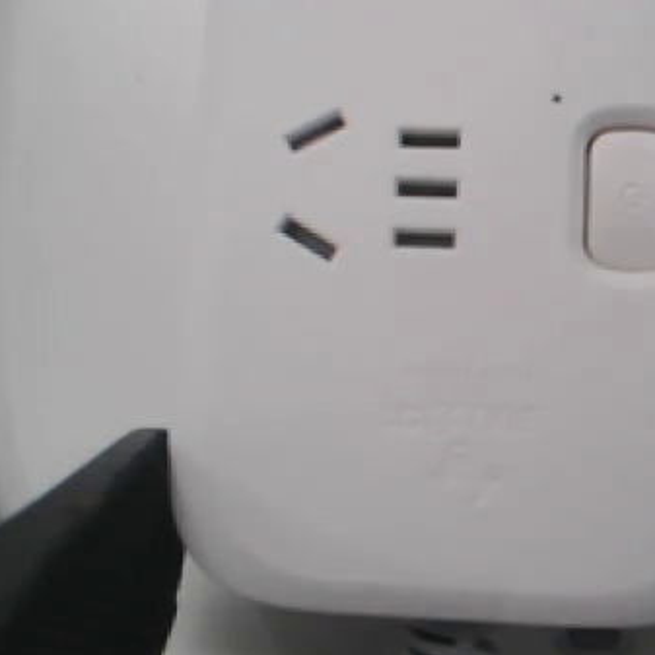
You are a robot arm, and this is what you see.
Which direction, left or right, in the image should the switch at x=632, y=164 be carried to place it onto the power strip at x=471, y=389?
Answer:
left
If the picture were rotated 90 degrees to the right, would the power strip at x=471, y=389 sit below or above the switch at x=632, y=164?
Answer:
above
